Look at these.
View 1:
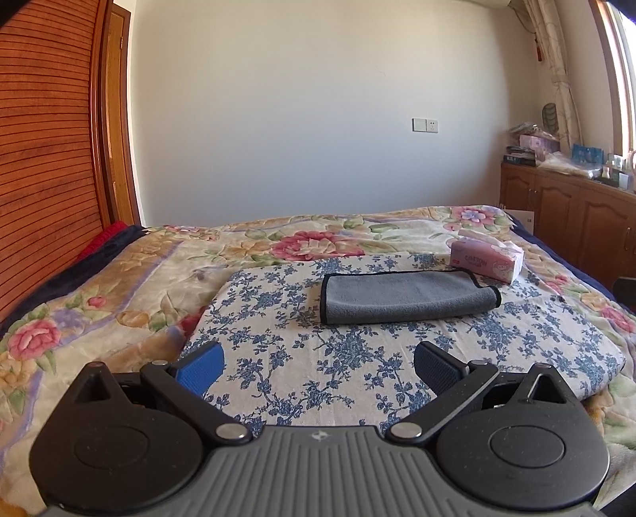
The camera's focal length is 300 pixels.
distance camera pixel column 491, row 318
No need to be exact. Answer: The estimated depth of pixel column 491, row 318 from the camera is 43 cm.
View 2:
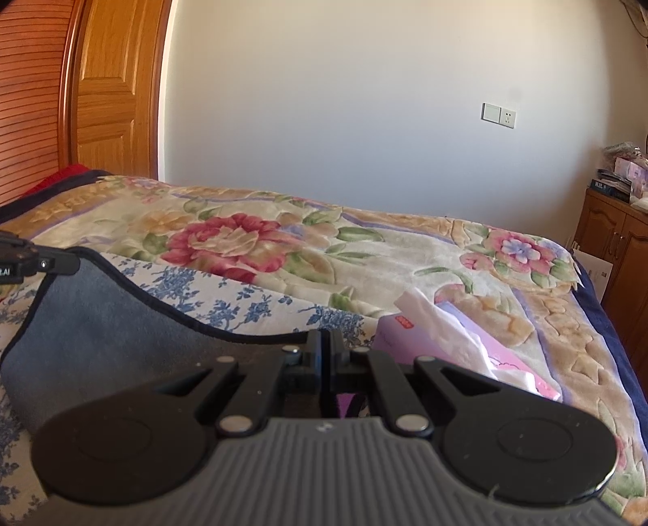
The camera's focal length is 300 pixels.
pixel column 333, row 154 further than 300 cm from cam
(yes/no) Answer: no
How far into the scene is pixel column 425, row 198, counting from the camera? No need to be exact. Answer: By my estimate, pixel column 425, row 198 is 142 cm from the camera.
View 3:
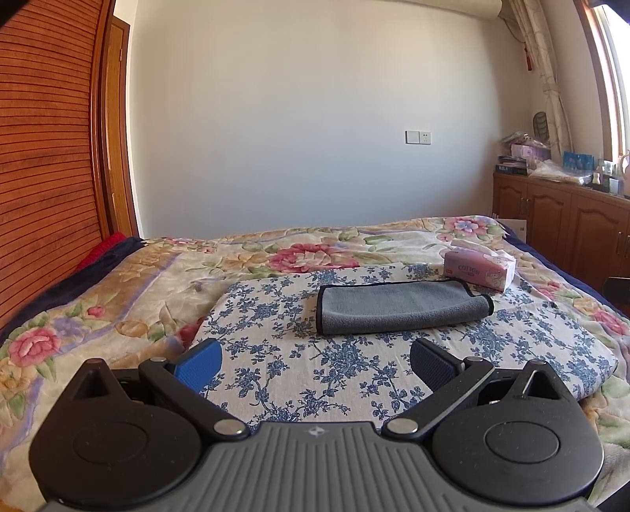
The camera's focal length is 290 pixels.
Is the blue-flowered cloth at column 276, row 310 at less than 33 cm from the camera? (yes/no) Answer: no
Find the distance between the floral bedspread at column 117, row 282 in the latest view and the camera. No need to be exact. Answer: The distance from the camera to the floral bedspread at column 117, row 282 in the latest view comes out to 65 cm.
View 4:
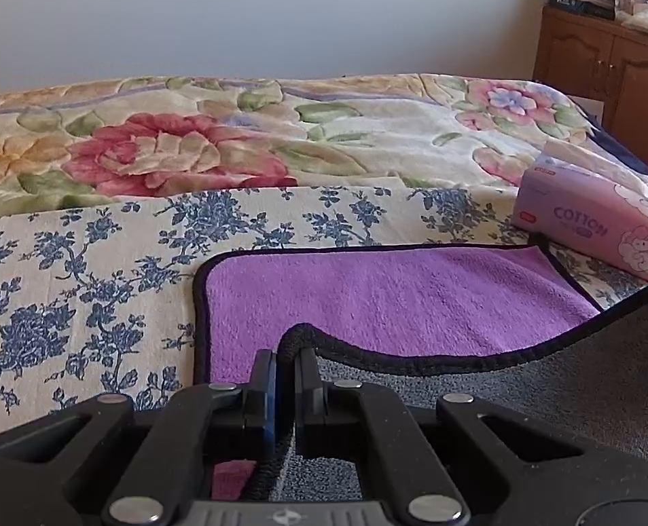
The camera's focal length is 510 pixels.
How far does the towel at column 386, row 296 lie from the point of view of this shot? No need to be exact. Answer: The estimated depth of the towel at column 386, row 296 from the camera is 34 cm.
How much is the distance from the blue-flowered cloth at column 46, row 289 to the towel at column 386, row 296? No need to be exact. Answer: The Euclidean distance from the blue-flowered cloth at column 46, row 289 to the towel at column 386, row 296 measures 24 cm.
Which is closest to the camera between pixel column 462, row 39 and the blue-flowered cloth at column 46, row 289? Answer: Of pixel column 462, row 39 and the blue-flowered cloth at column 46, row 289, the shallower in depth is the blue-flowered cloth at column 46, row 289.
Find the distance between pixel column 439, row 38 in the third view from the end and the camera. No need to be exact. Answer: In camera coordinates, pixel column 439, row 38 in the third view from the end has a depth of 106 cm.
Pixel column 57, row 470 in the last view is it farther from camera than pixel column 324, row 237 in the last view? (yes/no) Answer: no
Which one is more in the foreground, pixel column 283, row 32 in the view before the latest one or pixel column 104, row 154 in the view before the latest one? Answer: In the depth comparison of pixel column 283, row 32 in the view before the latest one and pixel column 104, row 154 in the view before the latest one, the closer one is pixel column 104, row 154 in the view before the latest one.
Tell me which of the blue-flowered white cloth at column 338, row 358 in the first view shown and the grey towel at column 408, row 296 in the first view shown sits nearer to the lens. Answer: Checking the blue-flowered white cloth at column 338, row 358 in the first view shown against the grey towel at column 408, row 296 in the first view shown, the one with less depth is the blue-flowered white cloth.
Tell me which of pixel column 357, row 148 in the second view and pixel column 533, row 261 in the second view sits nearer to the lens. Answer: Between pixel column 357, row 148 in the second view and pixel column 533, row 261 in the second view, the one that comes first in depth is pixel column 533, row 261 in the second view.
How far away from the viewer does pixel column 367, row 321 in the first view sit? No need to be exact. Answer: Looking through the camera, pixel column 367, row 321 in the first view is about 44 cm away.
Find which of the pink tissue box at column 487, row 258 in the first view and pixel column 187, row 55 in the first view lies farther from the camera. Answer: Out of the pink tissue box at column 487, row 258 in the first view and pixel column 187, row 55 in the first view, the one further from the camera is pixel column 187, row 55 in the first view.
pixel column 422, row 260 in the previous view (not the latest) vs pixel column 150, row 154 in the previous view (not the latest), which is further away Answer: Of pixel column 422, row 260 in the previous view (not the latest) and pixel column 150, row 154 in the previous view (not the latest), the one with the larger depth is pixel column 150, row 154 in the previous view (not the latest).
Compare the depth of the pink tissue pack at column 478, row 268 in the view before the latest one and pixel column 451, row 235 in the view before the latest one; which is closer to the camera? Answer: Of the pink tissue pack at column 478, row 268 in the view before the latest one and pixel column 451, row 235 in the view before the latest one, the camera is closer to the pink tissue pack at column 478, row 268 in the view before the latest one.
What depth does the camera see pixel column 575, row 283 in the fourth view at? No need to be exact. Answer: The depth of pixel column 575, row 283 in the fourth view is 38 cm.
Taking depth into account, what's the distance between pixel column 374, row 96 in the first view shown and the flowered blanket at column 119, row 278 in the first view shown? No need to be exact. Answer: In the real scene, pixel column 374, row 96 in the first view shown and the flowered blanket at column 119, row 278 in the first view shown are separated by 169 cm, point to point.
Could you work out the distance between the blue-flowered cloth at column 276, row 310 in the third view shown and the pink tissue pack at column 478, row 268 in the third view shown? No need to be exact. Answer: The blue-flowered cloth at column 276, row 310 in the third view shown and the pink tissue pack at column 478, row 268 in the third view shown are 44 cm apart.
